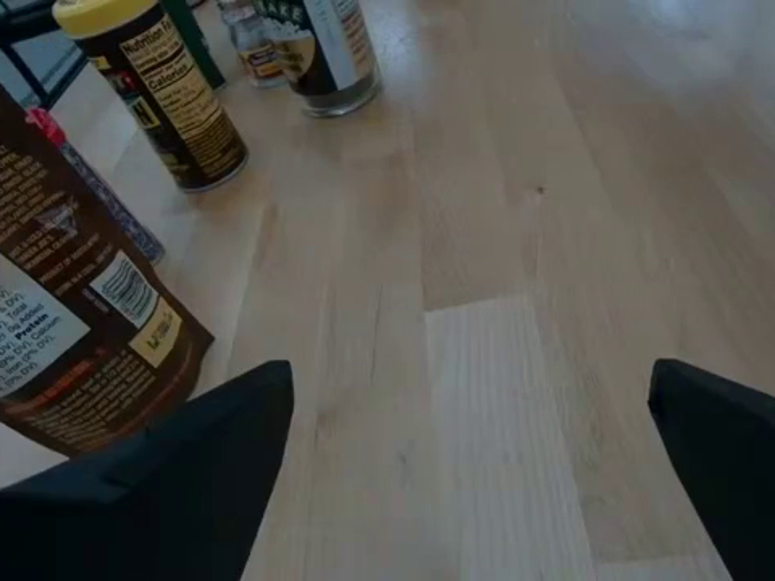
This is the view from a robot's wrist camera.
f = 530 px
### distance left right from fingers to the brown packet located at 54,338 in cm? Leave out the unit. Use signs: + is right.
-13.2

